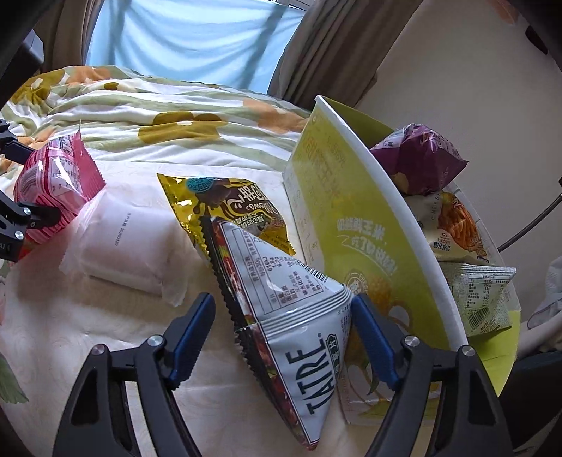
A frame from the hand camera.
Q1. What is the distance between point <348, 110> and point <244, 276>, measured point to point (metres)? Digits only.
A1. 0.231

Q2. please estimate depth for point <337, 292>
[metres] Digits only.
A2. 0.101

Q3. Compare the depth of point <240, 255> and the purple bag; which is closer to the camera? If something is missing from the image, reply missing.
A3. point <240, 255>

